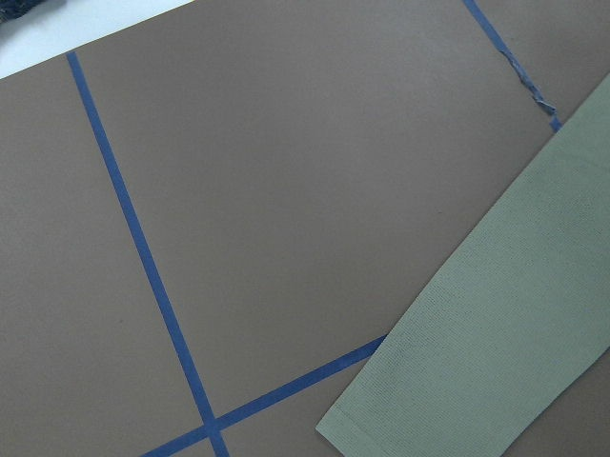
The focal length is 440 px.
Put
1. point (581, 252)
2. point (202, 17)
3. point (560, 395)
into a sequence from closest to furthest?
point (560, 395) < point (581, 252) < point (202, 17)

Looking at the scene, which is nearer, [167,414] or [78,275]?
[167,414]

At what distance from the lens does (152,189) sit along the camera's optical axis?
0.414m

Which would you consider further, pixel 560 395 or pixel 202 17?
pixel 202 17

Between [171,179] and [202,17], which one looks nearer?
[171,179]

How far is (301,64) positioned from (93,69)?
211 millimetres

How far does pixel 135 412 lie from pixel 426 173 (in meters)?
0.326

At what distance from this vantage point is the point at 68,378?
37.1 centimetres

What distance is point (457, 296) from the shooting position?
1.248ft

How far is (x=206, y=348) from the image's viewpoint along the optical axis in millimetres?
375

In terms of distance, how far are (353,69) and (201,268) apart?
244mm

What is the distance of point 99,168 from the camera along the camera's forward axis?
1.379 ft

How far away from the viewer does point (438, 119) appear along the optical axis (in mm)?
426

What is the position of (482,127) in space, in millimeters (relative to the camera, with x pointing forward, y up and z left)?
(423, 99, -169)

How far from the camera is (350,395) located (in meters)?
0.361

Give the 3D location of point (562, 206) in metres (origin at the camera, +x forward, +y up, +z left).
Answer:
(0.400, 0.023, -0.232)

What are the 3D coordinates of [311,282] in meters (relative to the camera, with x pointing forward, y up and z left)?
(0.388, -0.045, -0.005)

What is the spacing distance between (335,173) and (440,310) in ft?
0.504

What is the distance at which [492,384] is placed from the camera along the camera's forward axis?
0.361 metres

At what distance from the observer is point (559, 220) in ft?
1.300

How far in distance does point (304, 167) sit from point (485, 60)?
0.699 ft

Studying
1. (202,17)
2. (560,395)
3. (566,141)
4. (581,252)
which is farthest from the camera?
(202,17)
